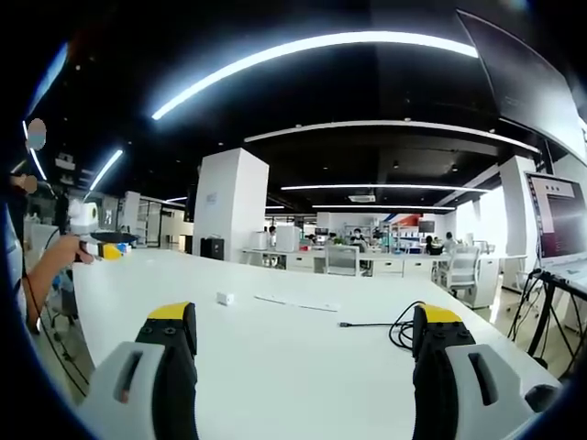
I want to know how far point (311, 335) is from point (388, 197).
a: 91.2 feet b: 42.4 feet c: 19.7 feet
c
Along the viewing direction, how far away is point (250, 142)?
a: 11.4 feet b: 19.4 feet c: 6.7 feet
a
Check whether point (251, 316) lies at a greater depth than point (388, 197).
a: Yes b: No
b
